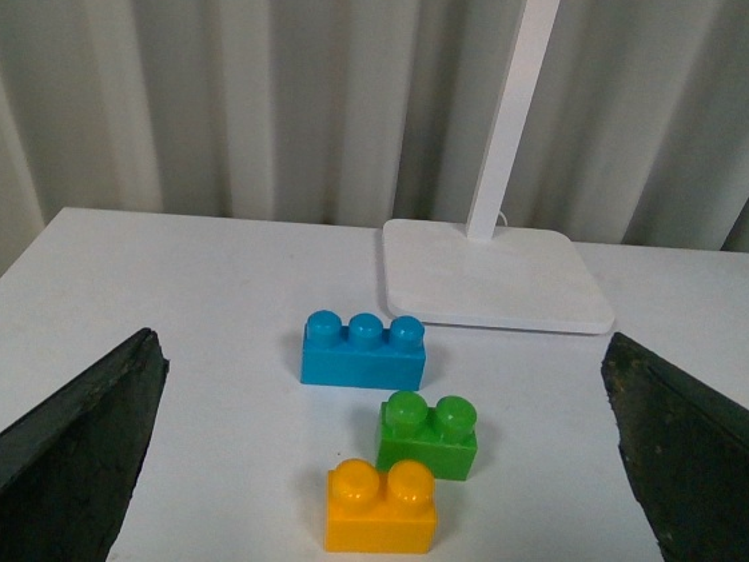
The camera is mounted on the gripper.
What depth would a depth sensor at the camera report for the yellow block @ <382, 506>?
301 millimeters
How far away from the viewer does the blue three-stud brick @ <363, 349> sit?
406 millimeters
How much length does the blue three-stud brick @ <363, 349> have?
93 millimeters
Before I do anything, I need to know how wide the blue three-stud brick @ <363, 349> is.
62 millimeters
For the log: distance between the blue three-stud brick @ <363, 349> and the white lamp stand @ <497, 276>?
218 millimeters
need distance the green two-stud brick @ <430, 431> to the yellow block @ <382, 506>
65 millimeters
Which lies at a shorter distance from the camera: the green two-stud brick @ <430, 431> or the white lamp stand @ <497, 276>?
The green two-stud brick
